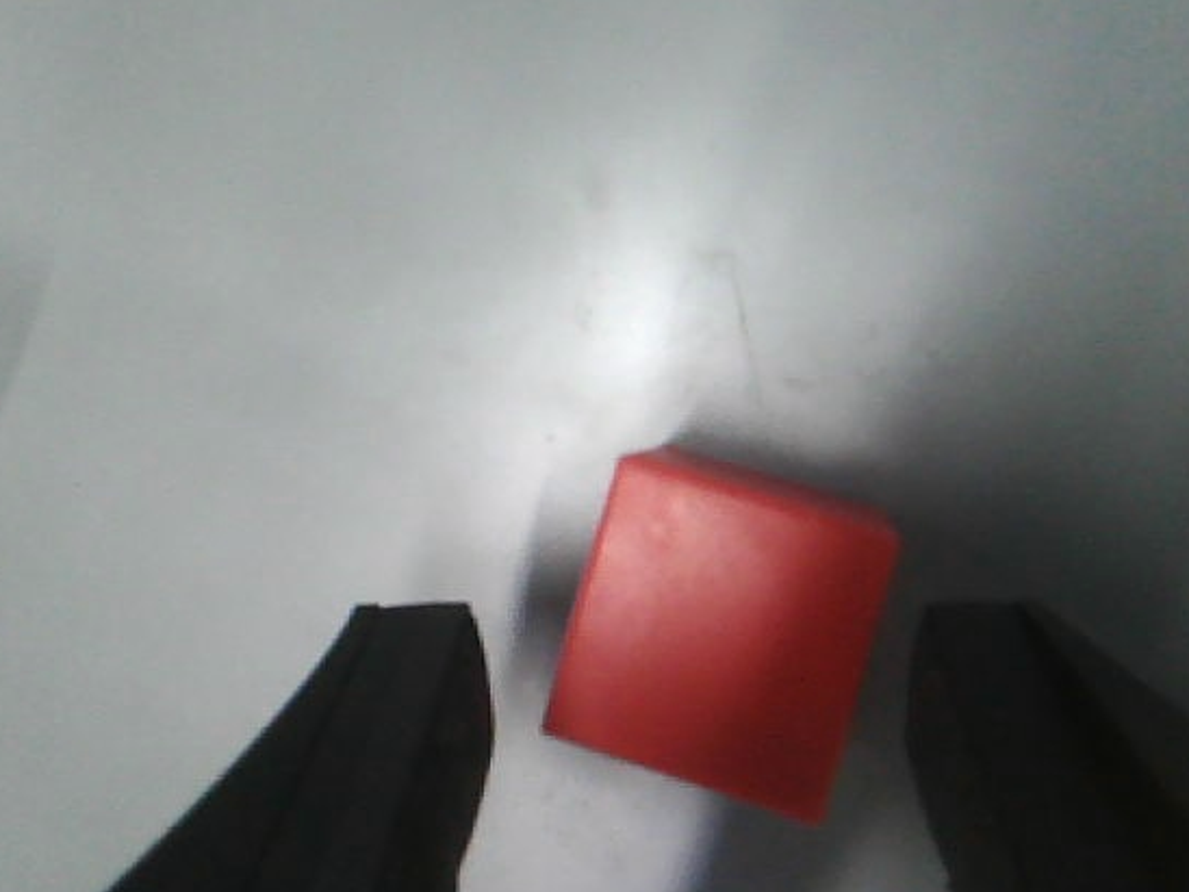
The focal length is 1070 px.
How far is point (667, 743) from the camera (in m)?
0.126
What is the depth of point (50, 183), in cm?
18.0
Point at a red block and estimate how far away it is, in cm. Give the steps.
Pixel: (734, 584)
Endpoints: (583, 587), (863, 672)
Span in the image = √((863 − 583)² + (672 − 587)²) = 293 px
Real span ≈ 3.4 cm
Depth = focal length × real span / span in the image = 1070 × 3.4 / 293 = 12.4 cm
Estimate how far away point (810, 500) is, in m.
0.130
